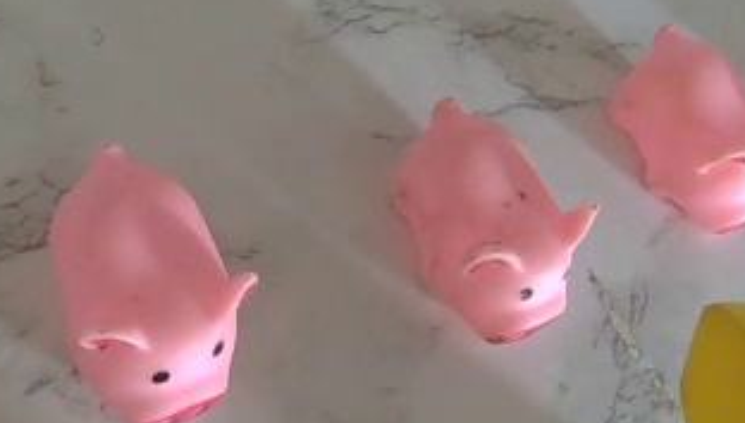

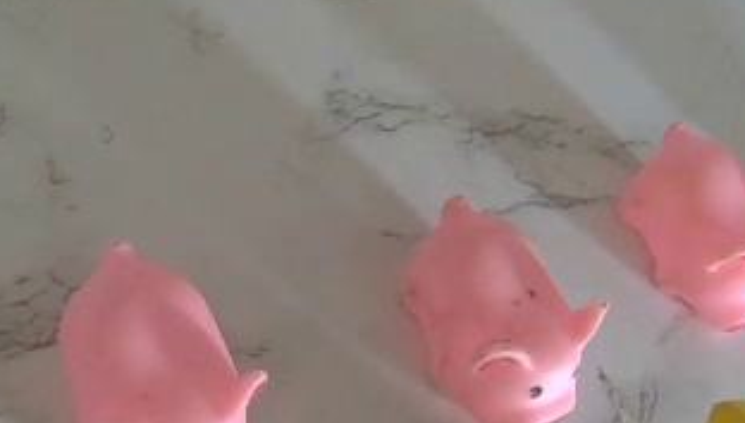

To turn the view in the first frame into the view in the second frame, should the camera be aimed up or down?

Up.

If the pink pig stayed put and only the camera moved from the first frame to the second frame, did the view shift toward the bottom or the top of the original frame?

The top.

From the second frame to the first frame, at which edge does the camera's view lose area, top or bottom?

Top.

